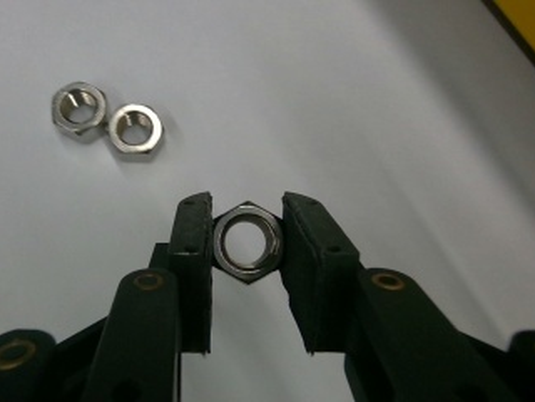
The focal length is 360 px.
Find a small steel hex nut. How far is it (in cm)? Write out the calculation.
Pixel: (77, 94)
Edge pixels: (51, 101), (102, 118)
Span in the image = √((102 − 51)² + (118 − 101)²) = 54 px
True span ≈ 2.2 cm
Distance = focal length × true span / span in the image = 360 × 2.2 / 54 = 14.7 cm
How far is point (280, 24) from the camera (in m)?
0.173
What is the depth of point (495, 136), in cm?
17.1
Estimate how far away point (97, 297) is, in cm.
14.1
